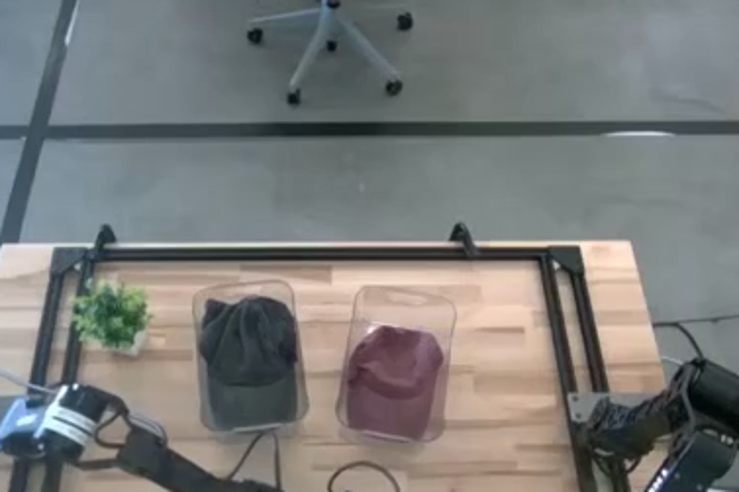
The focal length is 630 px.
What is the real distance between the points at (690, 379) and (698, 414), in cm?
4.1
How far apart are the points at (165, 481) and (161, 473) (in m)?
0.01
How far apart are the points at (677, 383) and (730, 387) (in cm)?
4.8
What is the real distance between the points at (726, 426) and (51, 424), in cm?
73.0
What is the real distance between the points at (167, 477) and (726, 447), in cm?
59.0
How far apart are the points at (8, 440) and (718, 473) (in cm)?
86.9
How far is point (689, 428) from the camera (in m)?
0.63
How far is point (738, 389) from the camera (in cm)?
64.9
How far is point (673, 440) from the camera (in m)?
0.65
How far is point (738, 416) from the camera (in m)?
0.65
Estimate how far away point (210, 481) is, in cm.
77.8
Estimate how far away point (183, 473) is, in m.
0.75
